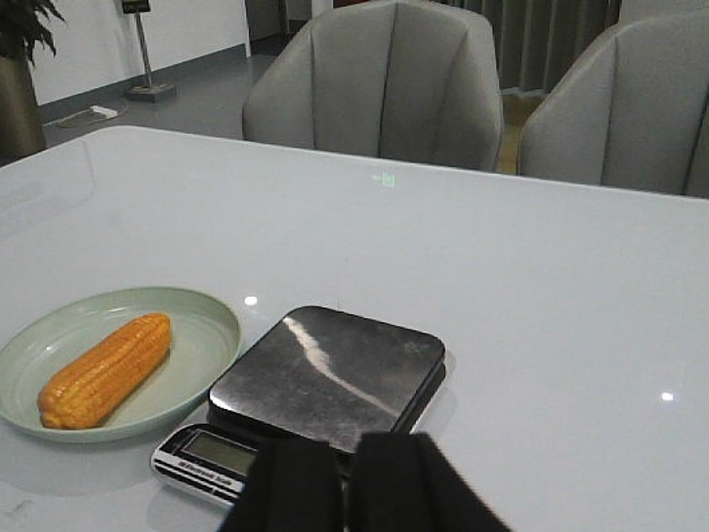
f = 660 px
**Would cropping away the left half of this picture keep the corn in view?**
No.

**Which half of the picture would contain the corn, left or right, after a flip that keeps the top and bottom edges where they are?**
Right.

